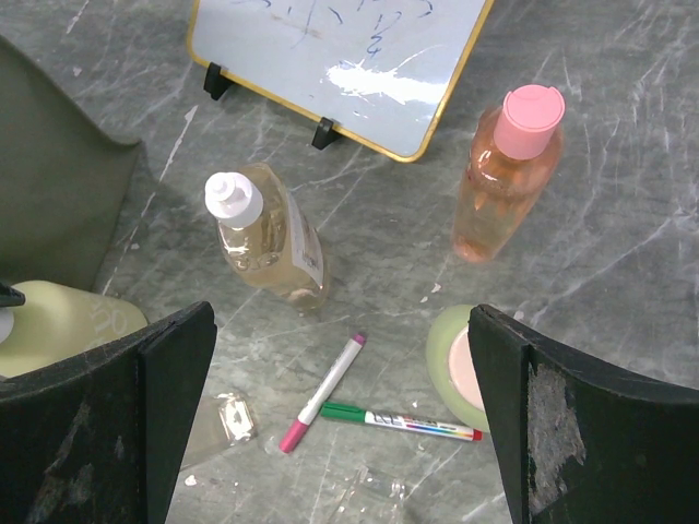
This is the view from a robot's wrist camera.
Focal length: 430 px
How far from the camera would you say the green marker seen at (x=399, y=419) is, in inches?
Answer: Close to 14.6 inches.
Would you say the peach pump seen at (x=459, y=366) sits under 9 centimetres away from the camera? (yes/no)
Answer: no
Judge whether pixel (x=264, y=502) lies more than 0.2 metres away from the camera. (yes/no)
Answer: yes
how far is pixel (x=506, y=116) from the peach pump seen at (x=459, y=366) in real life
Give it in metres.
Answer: ~0.130 metres
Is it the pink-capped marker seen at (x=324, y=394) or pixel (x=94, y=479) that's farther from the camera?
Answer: The pink-capped marker seen at (x=324, y=394) is more distant.
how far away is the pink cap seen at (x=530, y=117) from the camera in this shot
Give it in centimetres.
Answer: Looks like 21.9 centimetres.
